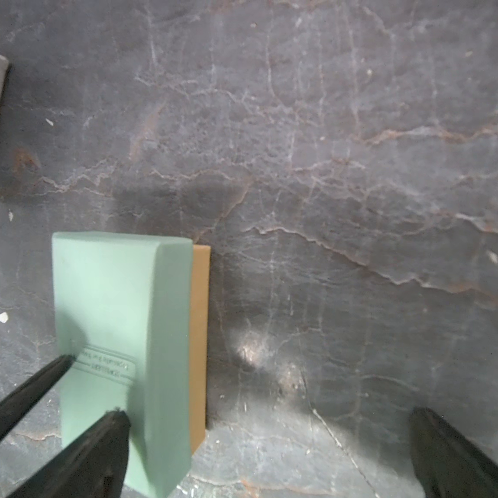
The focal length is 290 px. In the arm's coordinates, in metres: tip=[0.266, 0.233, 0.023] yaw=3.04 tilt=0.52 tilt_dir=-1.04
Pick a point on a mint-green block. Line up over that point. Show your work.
Mint-green block: pixel (121, 276)
Where the gripper would land: (287, 398)
Error right in the image: about -0.043 m
Error up in the image: about 0.046 m
Image right, in the arm's axes = (cos(yaw), sin(yaw)) = (cos(3.04), sin(3.04)) = (-0.995, 0.101)
Image up, in the arm's axes = (-sin(yaw), cos(yaw)) = (-0.101, -0.995)
Move = error right * image right + error up * image up = -0.043 * (-0.995, 0.101) + 0.046 * (-0.101, -0.995) = (0.038, -0.050) m
Target = tip + move = (0.266, 0.233) + (0.038, -0.050) = (0.304, 0.183) m
Length of the move = sqrt(0.038^2 + (-0.050)^2) = 0.063 m
Already lined up (within 0.02 m)? 0.063 >= 0.02, so no
